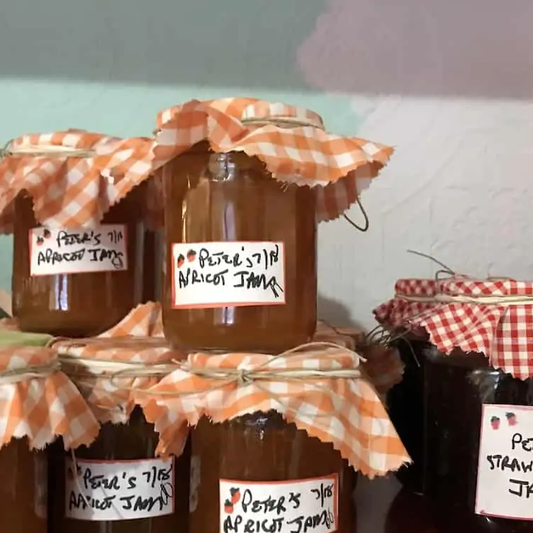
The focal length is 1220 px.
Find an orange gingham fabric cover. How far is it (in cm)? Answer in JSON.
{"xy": [268, 146], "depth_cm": 58.3}
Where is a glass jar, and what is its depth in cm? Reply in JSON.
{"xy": [507, 459], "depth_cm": 64.2}
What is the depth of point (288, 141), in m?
0.59
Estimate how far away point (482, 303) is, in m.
0.65
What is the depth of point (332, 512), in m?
0.60
